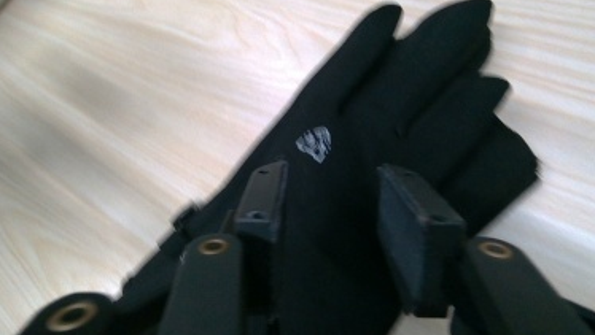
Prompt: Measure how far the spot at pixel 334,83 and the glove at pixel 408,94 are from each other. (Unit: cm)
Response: About 3.4 centimeters

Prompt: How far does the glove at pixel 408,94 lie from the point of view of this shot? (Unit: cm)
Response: About 14.6 centimeters

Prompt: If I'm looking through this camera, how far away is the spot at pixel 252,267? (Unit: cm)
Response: About 7.2 centimeters

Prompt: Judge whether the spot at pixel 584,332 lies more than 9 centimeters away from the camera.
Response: No

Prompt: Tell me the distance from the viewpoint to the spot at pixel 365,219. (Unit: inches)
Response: About 5.0 inches

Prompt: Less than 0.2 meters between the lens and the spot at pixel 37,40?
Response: No

